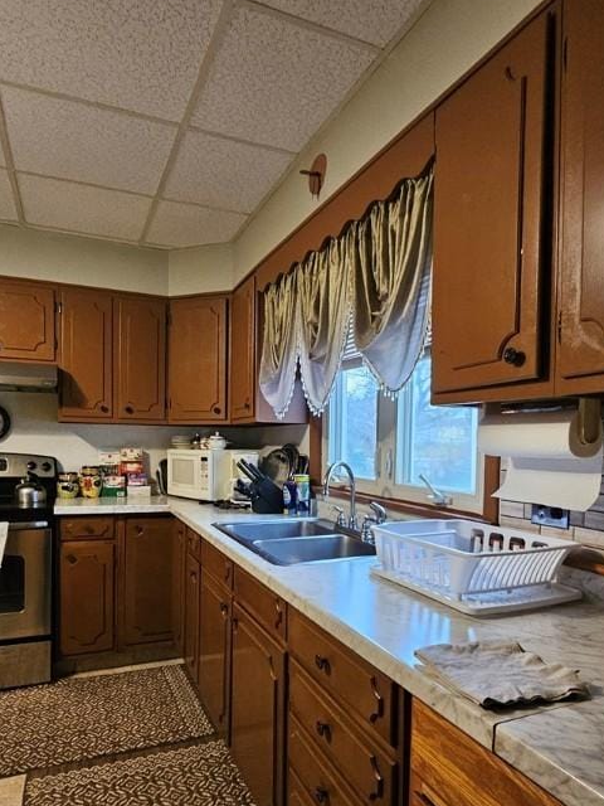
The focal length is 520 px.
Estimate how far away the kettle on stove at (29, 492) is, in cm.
278.9
